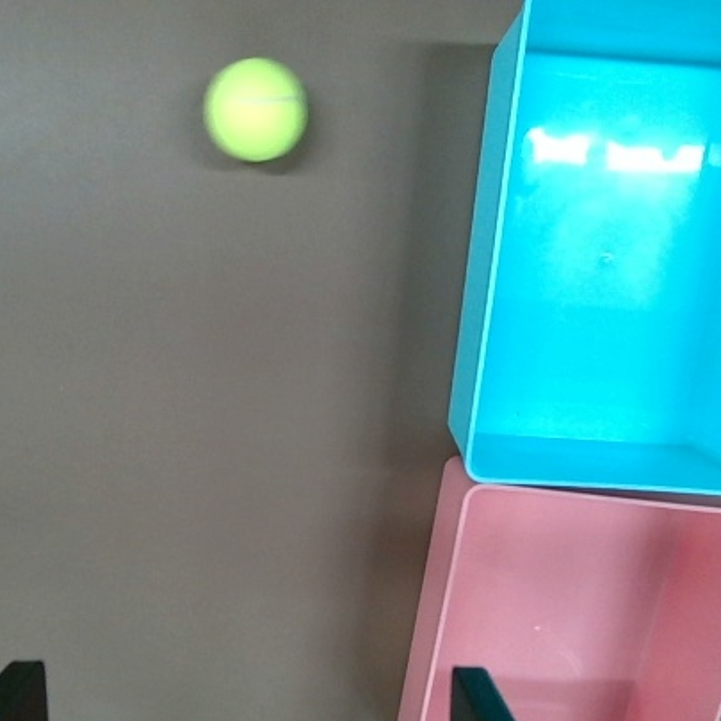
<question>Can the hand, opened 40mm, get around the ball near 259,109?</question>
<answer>No</answer>
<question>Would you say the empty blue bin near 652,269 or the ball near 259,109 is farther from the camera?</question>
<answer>The empty blue bin</answer>
